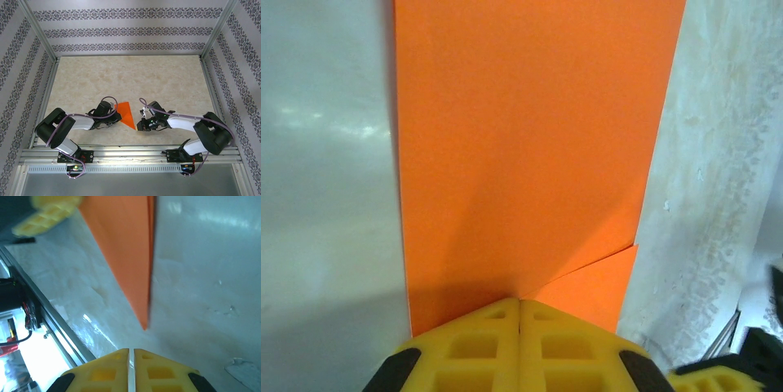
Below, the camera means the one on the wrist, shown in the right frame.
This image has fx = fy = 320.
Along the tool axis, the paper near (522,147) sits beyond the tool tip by 1 centimeter.
